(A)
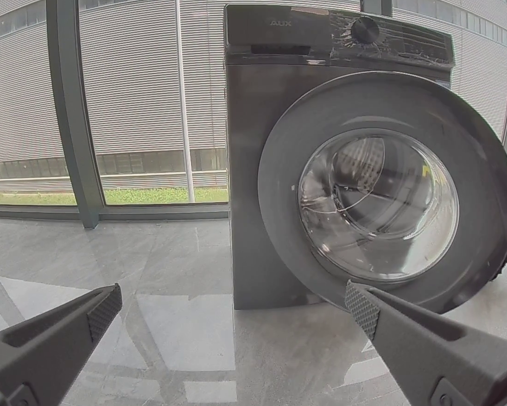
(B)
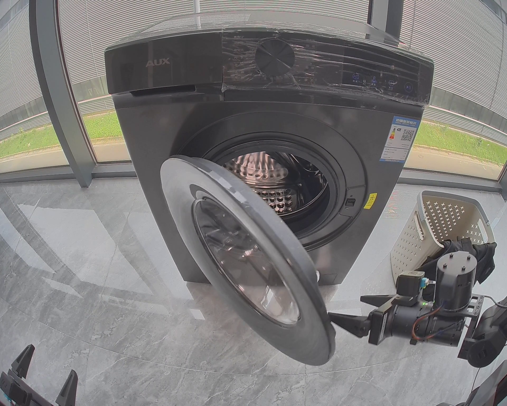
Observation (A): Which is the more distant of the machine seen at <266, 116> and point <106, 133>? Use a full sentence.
Given the machine seen at <266, 116> and point <106, 133>, the farther one from the lens is point <106, 133>.
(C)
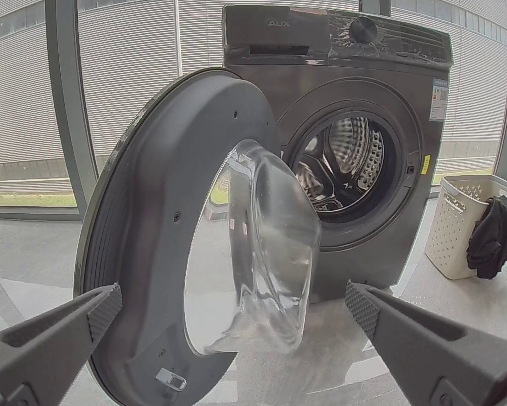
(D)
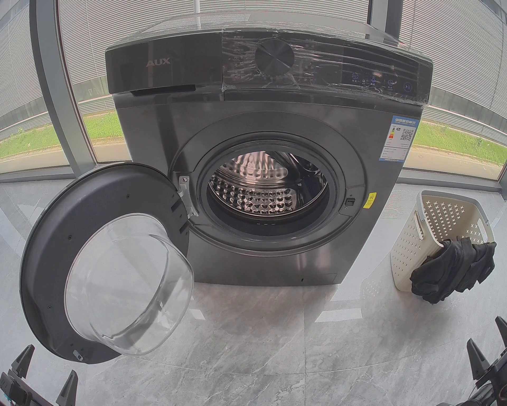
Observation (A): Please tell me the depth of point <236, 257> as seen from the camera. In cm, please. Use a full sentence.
The picture puts point <236, 257> at a depth of 63.6 cm.
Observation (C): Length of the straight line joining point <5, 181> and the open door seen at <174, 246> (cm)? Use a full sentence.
Going straight from point <5, 181> to the open door seen at <174, 246> covers 176.3 cm.
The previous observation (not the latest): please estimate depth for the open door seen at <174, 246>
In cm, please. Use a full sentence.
The scene depth at the open door seen at <174, 246> is 17.2 cm.
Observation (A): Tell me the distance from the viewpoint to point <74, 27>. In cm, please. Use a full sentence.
The camera sees point <74, 27> at a depth of 74.7 cm.
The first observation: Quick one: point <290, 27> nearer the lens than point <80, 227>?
Yes
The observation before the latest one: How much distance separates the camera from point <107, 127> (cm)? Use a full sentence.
The distance between the lens and point <107, 127> is 103.8 cm.
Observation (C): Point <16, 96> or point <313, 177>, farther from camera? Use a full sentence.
Of point <16, 96> and point <313, 177>, the more remote from the camera is point <16, 96>.
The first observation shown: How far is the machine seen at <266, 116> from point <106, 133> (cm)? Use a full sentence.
The straight-line distance between the machine seen at <266, 116> and point <106, 133> is 98.0 cm.
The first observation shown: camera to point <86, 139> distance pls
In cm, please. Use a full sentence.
In camera coordinates, point <86, 139> has a depth of 101.0 cm.
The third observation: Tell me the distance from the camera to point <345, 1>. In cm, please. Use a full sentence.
The range from the camera to point <345, 1> is 88.7 cm.
